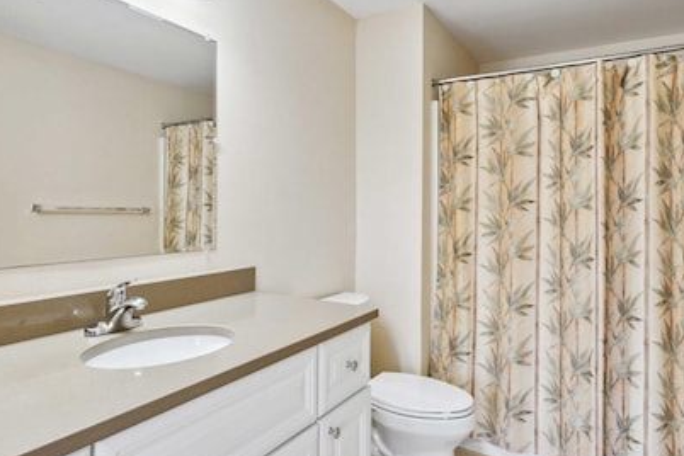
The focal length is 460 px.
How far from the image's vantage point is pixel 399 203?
2.39 meters

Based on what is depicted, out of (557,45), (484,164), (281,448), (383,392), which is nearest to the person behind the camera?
(281,448)

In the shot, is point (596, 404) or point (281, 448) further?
point (596, 404)

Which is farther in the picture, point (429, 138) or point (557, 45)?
point (557, 45)

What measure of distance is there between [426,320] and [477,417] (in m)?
0.53

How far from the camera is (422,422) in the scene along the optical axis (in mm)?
1739

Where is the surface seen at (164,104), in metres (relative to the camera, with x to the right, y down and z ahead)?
(-0.56, -0.39, 1.43)

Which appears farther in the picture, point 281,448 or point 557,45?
point 557,45

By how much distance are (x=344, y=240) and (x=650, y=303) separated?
1.40 m

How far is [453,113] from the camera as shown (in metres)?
2.36

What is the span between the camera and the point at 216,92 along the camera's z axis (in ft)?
5.23

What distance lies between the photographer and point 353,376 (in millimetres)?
1364

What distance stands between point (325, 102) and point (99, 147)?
3.90ft

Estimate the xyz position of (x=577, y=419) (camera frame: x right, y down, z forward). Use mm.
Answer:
(1061, 861, 2070)

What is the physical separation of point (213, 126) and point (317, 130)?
2.20 ft

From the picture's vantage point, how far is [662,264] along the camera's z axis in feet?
6.31

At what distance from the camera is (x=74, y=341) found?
3.54ft

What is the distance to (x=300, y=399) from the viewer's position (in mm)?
1139

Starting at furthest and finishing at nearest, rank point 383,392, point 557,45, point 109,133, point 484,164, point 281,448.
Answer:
point 557,45, point 484,164, point 383,392, point 109,133, point 281,448

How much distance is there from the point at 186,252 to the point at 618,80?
198 centimetres

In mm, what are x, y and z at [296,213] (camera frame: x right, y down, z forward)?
(-200, -66, 2015)

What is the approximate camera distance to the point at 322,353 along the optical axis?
1.21 m

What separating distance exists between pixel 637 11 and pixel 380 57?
135cm
